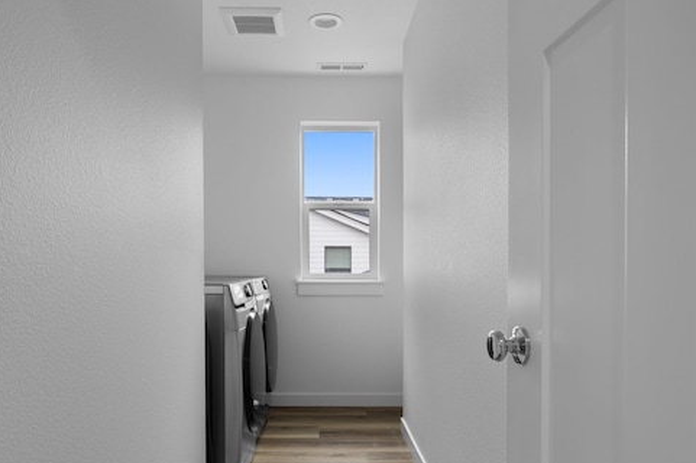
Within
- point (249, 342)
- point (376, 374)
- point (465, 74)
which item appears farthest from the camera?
point (376, 374)

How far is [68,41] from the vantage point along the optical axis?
1.11 meters

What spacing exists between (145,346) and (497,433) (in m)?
1.01

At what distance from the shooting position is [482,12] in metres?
1.84

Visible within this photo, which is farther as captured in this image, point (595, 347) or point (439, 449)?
point (439, 449)

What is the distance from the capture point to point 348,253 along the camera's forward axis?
178 inches

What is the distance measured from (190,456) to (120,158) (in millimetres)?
1133

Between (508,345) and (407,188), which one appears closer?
(508,345)

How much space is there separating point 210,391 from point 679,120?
2321 millimetres

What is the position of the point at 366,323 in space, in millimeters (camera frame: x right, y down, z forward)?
(146, 703, 4390)

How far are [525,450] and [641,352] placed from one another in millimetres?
445

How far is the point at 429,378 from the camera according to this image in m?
2.78

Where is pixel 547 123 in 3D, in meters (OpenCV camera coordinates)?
(0.33, -0.18, 0.94)

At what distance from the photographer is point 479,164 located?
6.13 ft

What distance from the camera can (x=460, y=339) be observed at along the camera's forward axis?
2.13 m

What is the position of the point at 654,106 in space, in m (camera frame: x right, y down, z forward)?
(0.33, -0.13, 0.61)

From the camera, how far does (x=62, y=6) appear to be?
1085 mm

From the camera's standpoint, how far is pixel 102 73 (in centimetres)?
127

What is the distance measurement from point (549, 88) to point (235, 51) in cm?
331

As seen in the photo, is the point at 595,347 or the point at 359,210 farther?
the point at 359,210

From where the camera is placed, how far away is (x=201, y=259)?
2.23m

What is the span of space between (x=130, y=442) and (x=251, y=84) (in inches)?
137

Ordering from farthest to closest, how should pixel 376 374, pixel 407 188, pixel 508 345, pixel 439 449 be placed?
pixel 376 374 > pixel 407 188 > pixel 439 449 > pixel 508 345
